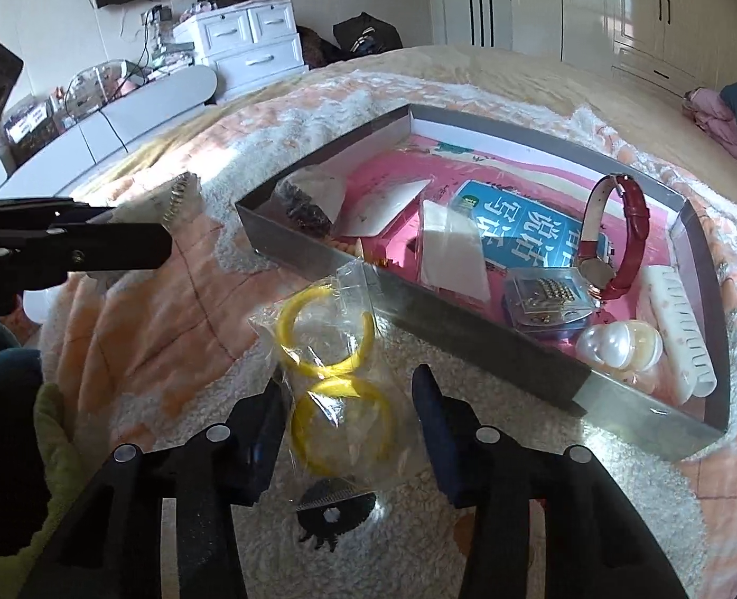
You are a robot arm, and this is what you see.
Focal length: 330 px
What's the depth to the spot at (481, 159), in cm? 27.3 cm
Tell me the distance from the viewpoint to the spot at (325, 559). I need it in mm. 93 mm
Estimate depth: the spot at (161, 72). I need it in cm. 91.1 cm
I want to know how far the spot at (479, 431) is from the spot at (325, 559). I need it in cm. 8.0 cm
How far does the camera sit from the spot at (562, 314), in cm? 13.7 cm
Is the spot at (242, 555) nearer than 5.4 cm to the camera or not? no
